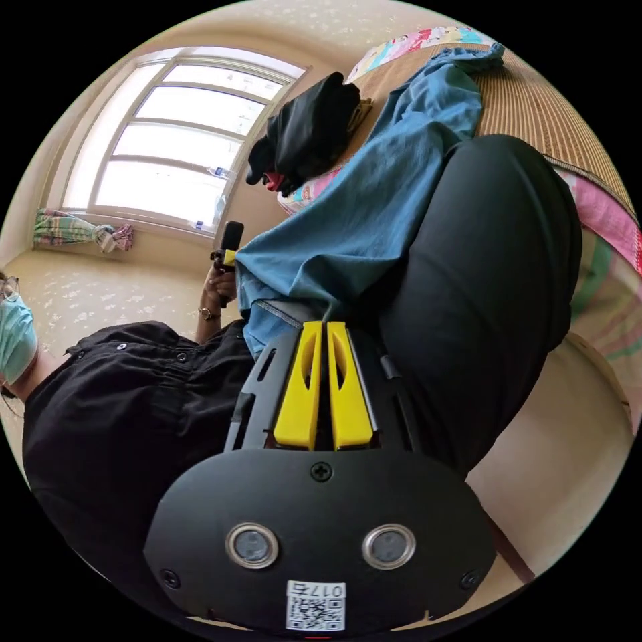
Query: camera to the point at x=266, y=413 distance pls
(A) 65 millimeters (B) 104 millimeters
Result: A
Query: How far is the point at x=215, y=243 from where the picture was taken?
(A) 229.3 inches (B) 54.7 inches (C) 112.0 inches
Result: B
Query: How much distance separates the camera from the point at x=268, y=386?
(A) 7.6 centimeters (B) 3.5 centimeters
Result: A
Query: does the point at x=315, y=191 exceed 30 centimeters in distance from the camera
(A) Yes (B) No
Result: A
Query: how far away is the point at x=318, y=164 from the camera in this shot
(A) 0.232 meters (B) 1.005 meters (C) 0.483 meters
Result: C
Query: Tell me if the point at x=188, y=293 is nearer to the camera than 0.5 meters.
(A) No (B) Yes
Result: A
